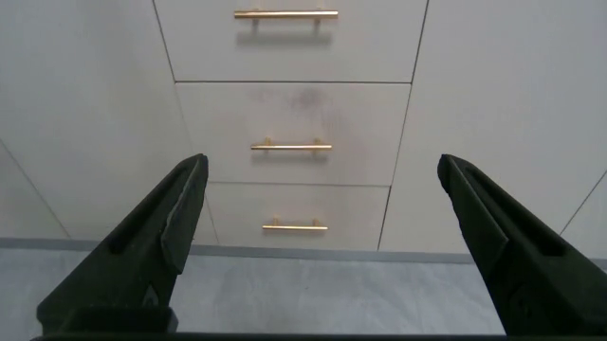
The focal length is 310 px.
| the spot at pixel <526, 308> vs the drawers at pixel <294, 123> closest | The spot at pixel <526, 308>. |
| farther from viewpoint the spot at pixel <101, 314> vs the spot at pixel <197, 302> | The spot at pixel <197, 302>. |
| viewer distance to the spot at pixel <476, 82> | 517 mm. |
